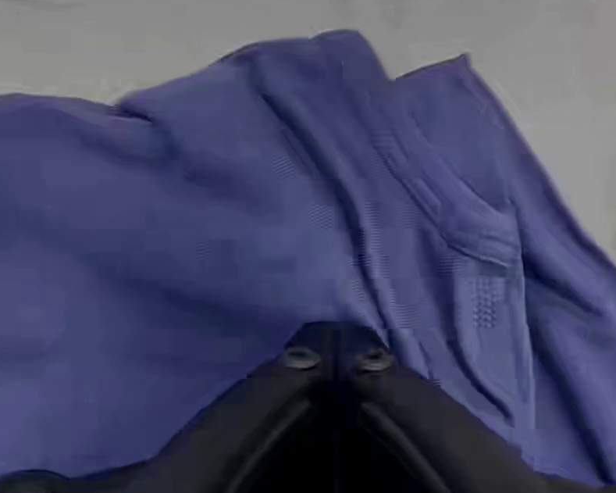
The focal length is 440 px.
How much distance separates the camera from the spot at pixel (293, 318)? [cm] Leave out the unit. 13.4
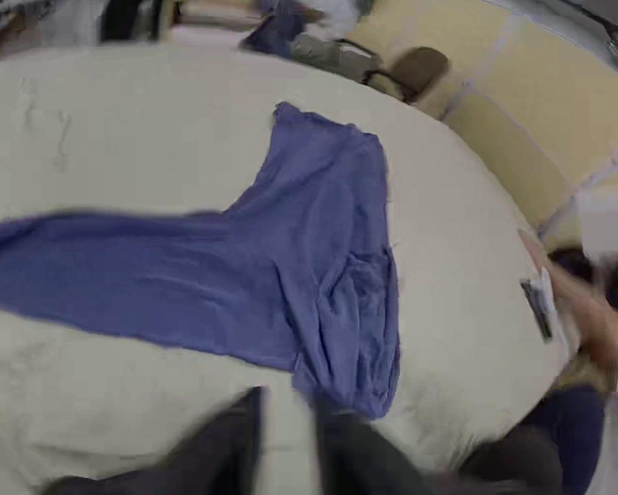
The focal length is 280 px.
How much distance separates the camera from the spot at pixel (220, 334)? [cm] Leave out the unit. 23.0
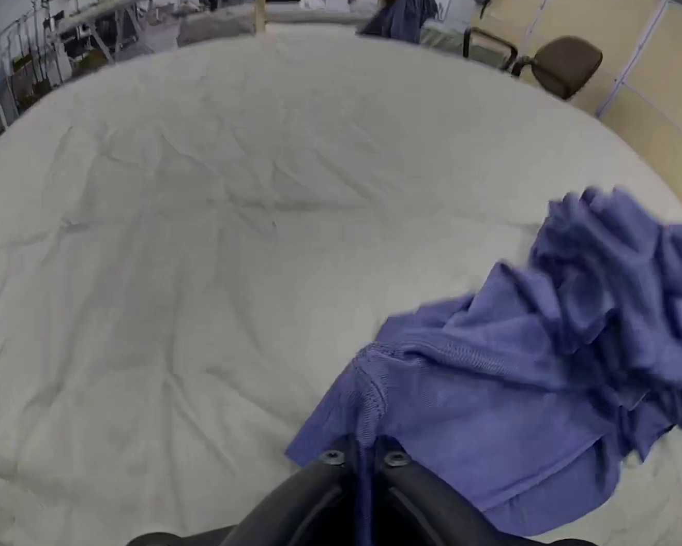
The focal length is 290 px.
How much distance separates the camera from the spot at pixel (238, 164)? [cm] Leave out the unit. 21.2
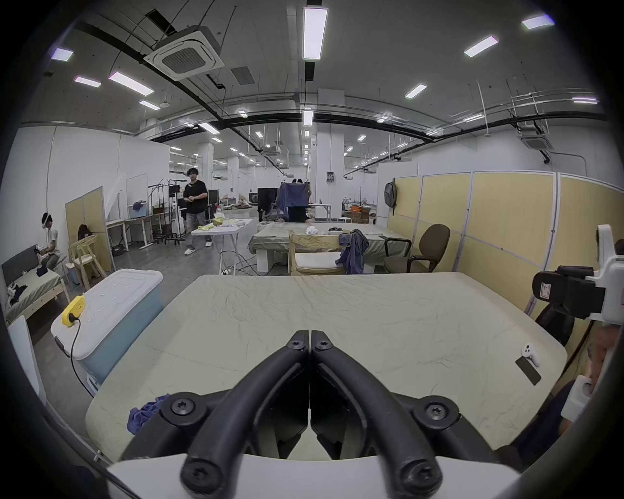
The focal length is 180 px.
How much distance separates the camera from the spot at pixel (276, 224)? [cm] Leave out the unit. 294.3
